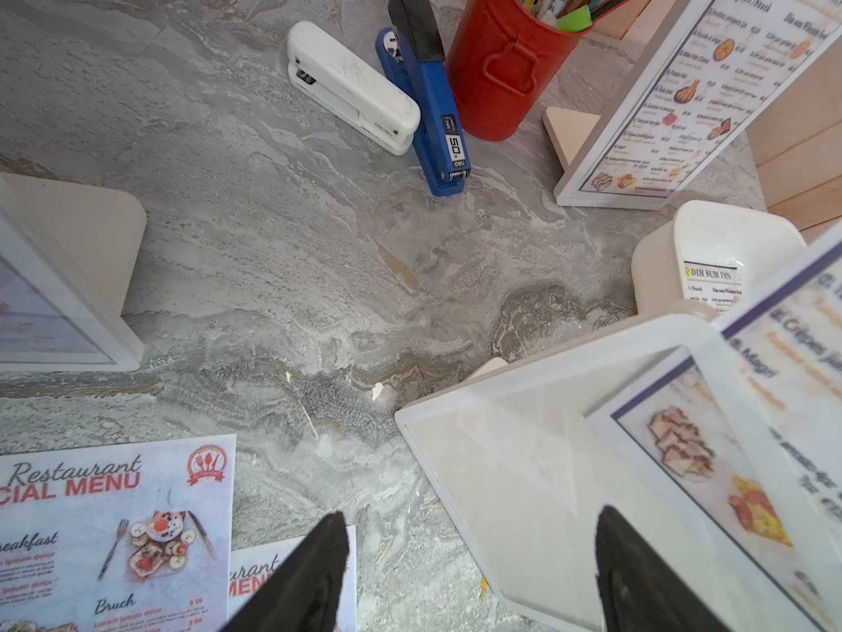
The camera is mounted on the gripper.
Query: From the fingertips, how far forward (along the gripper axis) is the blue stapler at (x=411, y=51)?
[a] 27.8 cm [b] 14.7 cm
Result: a
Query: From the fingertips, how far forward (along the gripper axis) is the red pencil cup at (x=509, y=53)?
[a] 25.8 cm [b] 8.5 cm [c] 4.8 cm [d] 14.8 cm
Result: a
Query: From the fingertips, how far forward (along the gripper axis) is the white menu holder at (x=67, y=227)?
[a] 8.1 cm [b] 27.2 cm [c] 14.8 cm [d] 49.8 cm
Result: c
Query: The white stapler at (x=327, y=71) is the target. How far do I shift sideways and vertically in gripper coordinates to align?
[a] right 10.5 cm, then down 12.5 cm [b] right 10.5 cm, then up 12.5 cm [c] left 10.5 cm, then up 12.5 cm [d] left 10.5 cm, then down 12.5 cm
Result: c
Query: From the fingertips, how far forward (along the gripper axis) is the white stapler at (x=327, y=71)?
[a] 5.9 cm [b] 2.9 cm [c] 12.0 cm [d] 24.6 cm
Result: d
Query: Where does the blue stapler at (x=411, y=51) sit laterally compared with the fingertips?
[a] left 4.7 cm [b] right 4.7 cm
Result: a
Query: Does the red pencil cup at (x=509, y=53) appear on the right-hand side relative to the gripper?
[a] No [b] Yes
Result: b
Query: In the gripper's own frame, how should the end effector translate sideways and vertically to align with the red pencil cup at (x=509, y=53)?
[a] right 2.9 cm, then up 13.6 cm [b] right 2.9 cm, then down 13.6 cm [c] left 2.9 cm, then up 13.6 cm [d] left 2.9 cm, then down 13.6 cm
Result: a
